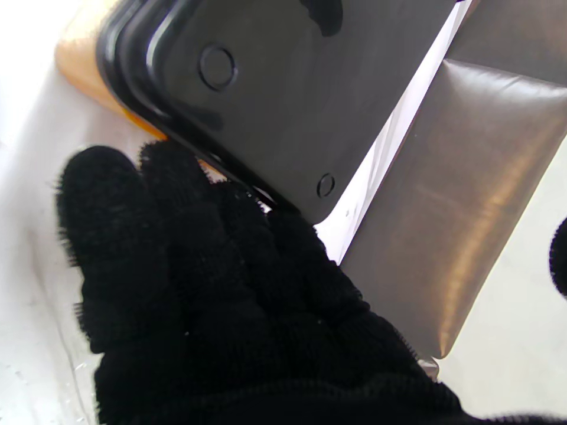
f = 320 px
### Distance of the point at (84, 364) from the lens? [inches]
roughly 8.6 inches

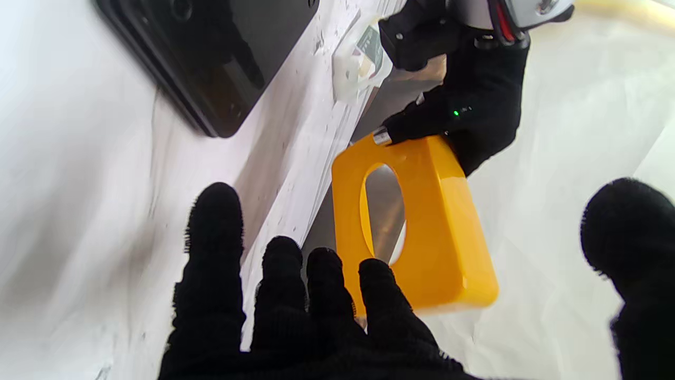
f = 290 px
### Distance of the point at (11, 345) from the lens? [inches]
roughly 5.1 inches

